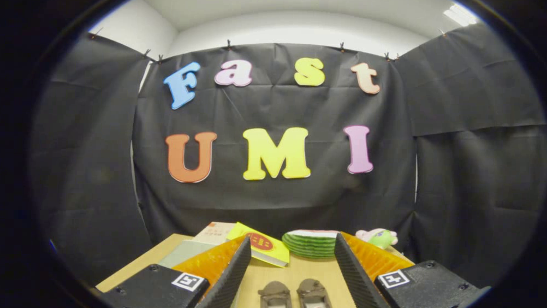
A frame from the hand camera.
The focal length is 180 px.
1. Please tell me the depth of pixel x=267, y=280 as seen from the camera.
Roughly 47 centimetres from the viewpoint.
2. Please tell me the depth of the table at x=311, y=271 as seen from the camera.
Roughly 52 centimetres from the viewpoint.
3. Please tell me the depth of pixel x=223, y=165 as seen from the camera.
Roughly 97 centimetres from the viewpoint.
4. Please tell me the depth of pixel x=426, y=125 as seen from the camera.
Roughly 80 centimetres from the viewpoint.
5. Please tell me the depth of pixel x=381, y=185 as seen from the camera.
Roughly 92 centimetres from the viewpoint.
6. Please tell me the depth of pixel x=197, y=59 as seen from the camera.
Roughly 109 centimetres from the viewpoint.
